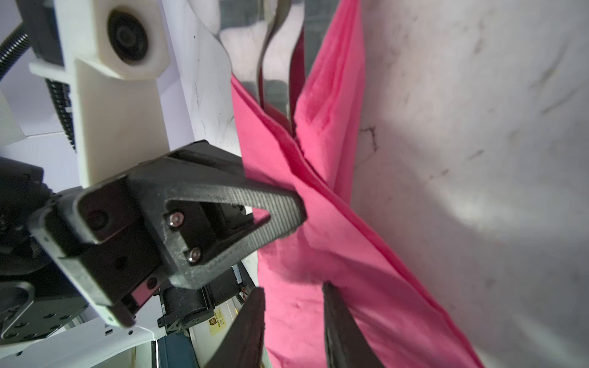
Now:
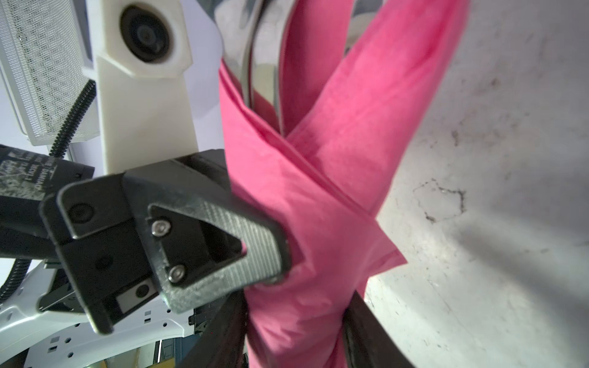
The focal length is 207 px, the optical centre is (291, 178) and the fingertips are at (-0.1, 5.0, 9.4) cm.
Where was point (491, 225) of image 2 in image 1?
[400, 158]
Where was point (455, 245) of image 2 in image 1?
[373, 188]
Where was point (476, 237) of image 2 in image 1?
[389, 175]
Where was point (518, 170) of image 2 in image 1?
[415, 87]
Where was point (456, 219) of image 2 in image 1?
[371, 160]
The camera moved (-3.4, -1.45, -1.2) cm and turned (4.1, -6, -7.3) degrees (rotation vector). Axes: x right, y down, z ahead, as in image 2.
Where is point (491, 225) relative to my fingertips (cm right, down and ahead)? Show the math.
Same point in image 1: (400, 158)
Lens distortion: small
Without the rotation = (400, 158) rotated by (-4.1, 6, 7.3) degrees = (430, 188)
Disparity in x = 430 - 491 = -61 px
Pixels from centre = 430 - 291 = 139 px
Depth = (focal length * move right - pixels from centre * move ahead) / disparity = (207 * (-3.4) - 139 * (-1.2)) / (-61) = (-703.8 - (-166.8)) / (-61) = -537 / (-61) = 8.8 cm
Right of the camera = (x - centre x) * depth / focal length = (491 - 291) * 8.8 / 207 = 8.5 cm
Down from the camera = (y - centre y) * depth / focal length = (225 - 178) * 8.8 / 207 = 2.0 cm
From the fingertips = (right, down, depth) - fingertips = (8.5, 2.0, 8.8) - (-0.1, 5.0, 9.4) = (8.6, -3.0, -0.6) cm
Between the fingers? no
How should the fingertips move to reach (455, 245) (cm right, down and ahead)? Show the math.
Same point in image 1: (373, 188)
Lens distortion: small
Without the rotation = (373, 188) rotated by (-4.1, 6, 7.3) degrees = (397, 216)
Disparity in x = 397 - 455 = -58 px
Pixels from centre = 397 - 291 = 106 px
Depth = (focal length * move right - pixels from centre * move ahead) / disparity = (207 * (-3.4) - 106 * (-1.2)) / (-58) = (-703.8 - (-127.2)) / (-58) = -576.6 / (-58) = 9.9 cm
Right of the camera ~ 7.9 cm
Down from the camera ~ 3.0 cm
From the fingertips = (right, down, depth) - fingertips = (7.9, 3.0, 9.9) - (-0.1, 5.0, 9.4) = (8.0, -2.0, 0.5) cm
Between the fingers? no
